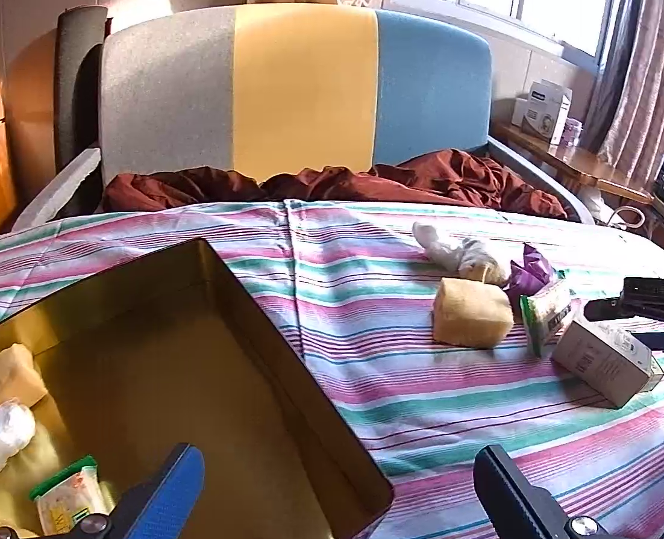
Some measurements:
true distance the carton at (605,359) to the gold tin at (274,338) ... 29.2 centimeters
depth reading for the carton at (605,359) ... 26.5 centimeters
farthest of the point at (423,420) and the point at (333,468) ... the point at (423,420)
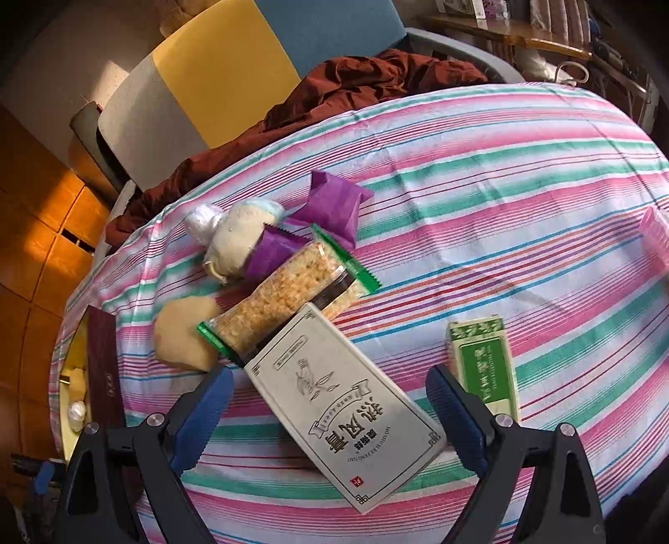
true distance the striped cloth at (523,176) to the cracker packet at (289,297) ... 22.6 centimeters
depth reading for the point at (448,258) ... 16.5 centimeters
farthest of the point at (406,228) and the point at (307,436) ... the point at (406,228)
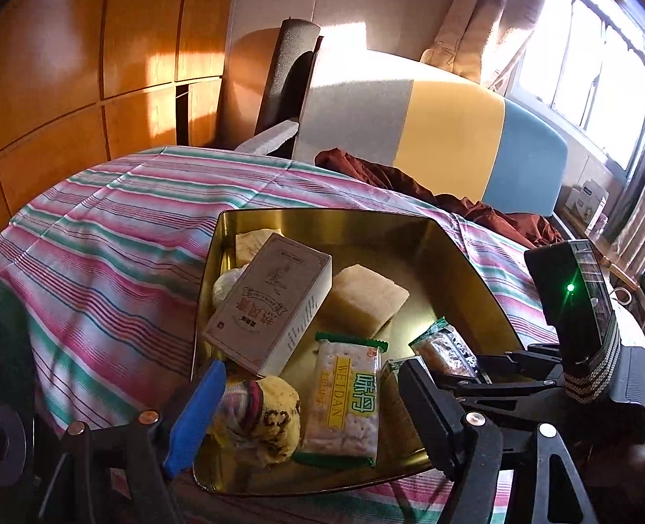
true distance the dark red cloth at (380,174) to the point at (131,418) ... 64.1 centimeters
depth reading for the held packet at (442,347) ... 19.6 centimeters
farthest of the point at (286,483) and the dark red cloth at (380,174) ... the dark red cloth at (380,174)
